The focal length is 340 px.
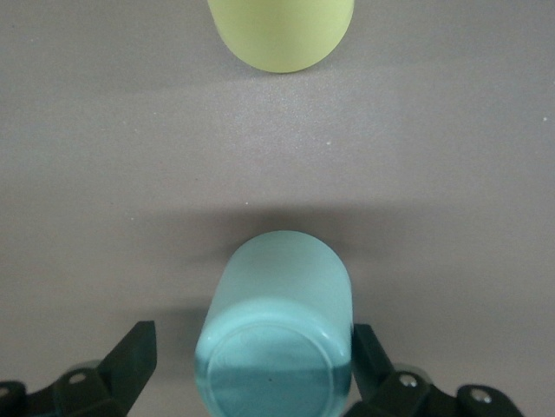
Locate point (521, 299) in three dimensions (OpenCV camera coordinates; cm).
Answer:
(13.5, 5.0, 18.6)

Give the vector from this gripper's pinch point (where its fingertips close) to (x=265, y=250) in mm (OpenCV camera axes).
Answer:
(4, -40, 2)

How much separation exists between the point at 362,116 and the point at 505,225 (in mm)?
98

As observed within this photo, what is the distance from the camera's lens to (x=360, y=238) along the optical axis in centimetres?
18.8

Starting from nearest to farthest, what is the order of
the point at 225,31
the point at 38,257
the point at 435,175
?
1. the point at 225,31
2. the point at 435,175
3. the point at 38,257

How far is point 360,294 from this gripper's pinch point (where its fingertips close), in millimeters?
64

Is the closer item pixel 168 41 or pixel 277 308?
pixel 277 308

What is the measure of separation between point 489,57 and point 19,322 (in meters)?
0.314

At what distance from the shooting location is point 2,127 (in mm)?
196

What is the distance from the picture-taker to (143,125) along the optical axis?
0.624ft

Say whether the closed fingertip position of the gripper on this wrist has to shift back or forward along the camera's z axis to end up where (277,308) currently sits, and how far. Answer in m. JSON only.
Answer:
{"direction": "back", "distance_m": 0.047}

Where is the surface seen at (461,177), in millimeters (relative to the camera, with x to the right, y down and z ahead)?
(99, -17, 181)

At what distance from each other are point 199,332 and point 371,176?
0.446ft

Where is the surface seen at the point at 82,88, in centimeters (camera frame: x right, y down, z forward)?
(-11.3, -7.0, 19.0)

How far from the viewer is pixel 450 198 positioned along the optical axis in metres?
0.183

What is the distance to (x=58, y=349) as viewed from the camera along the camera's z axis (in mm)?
209

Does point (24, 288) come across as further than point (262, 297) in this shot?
Yes

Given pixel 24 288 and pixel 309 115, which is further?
pixel 24 288

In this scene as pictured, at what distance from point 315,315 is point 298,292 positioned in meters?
0.012

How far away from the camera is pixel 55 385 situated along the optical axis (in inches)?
4.11

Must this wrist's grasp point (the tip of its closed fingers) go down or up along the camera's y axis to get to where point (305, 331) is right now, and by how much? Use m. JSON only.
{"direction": "up", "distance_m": 0.018}

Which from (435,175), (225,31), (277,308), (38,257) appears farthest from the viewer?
(38,257)

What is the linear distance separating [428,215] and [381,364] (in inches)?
3.82

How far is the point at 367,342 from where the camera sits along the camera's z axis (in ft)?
0.424

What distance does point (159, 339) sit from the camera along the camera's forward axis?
204 mm

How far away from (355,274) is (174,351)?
0.119 m

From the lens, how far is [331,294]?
140 mm
